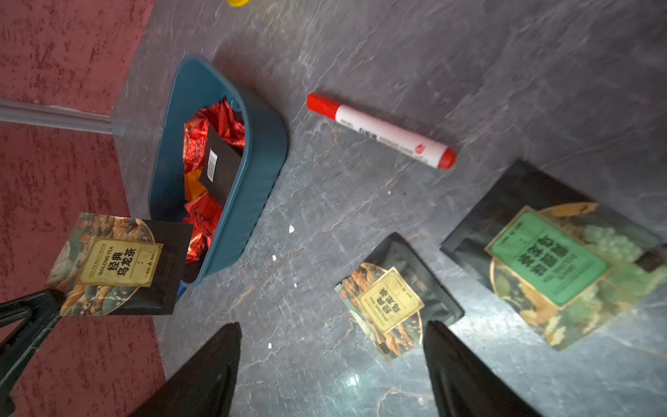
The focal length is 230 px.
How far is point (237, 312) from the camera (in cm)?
35.3
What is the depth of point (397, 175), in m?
0.203
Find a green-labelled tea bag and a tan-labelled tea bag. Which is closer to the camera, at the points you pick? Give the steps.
Green-labelled tea bag: pixel (551, 256), depth ≈ 14.7 cm
Tan-labelled tea bag: pixel (118, 263), depth ≈ 19.8 cm
Depths: 14.7 < 19.8
Answer: green-labelled tea bag
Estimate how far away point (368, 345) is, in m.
0.232
